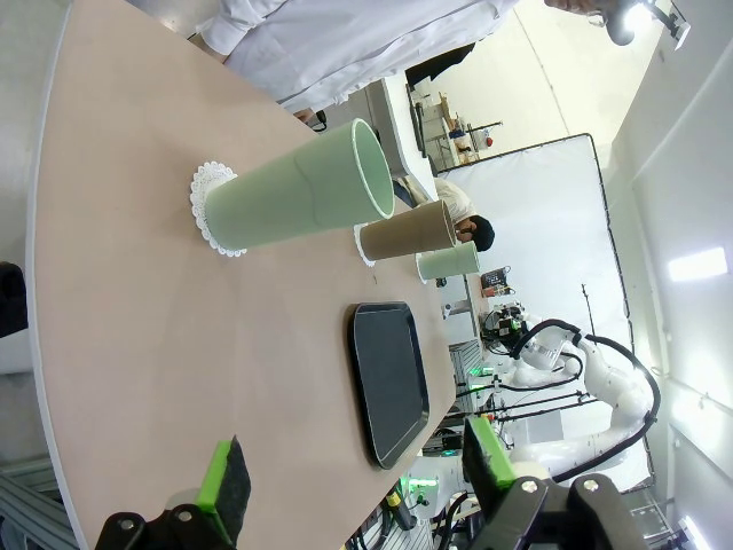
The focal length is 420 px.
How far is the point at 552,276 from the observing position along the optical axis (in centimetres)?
344.6

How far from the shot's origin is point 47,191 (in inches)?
8.32

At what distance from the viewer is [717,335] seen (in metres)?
2.123

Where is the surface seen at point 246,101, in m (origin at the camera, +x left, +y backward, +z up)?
(0.140, -0.467, 0.225)

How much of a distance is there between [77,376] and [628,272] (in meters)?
4.258

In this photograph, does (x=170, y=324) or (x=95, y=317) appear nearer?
(x=95, y=317)

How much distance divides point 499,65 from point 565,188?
228.6 centimetres

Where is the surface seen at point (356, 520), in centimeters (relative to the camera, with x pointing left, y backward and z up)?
(0.4, -49.2, -31.7)

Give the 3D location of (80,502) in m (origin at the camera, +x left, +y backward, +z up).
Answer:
(0.170, -0.186, -0.133)

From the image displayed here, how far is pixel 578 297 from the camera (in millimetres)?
3391

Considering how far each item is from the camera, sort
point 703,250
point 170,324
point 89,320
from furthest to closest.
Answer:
point 703,250, point 170,324, point 89,320

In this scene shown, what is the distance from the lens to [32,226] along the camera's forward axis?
19.9cm

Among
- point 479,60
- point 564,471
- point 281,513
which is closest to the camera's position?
point 281,513

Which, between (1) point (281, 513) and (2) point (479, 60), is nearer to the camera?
(1) point (281, 513)

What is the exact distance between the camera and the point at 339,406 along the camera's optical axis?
531 millimetres

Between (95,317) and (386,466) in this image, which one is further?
(386,466)

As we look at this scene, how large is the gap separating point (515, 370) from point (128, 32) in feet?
8.694

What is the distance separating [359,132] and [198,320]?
0.206 meters

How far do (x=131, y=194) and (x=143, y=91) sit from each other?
0.344 feet

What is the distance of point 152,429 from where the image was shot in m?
0.258

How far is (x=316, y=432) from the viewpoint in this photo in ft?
1.519

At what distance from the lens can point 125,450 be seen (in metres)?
0.231

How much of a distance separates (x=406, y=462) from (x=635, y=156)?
365.9cm
